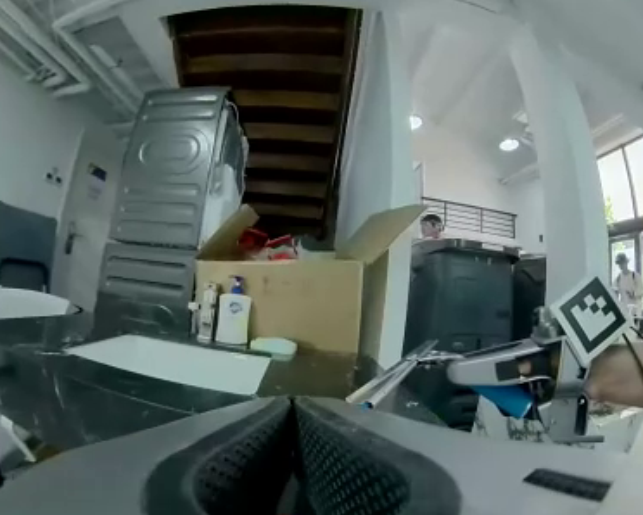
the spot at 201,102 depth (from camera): 1145 millimetres
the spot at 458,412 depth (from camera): 1105 millimetres
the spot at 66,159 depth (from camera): 1831 millimetres
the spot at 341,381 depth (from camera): 512 millimetres
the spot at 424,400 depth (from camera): 1136 millimetres
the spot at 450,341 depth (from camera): 1139 millimetres
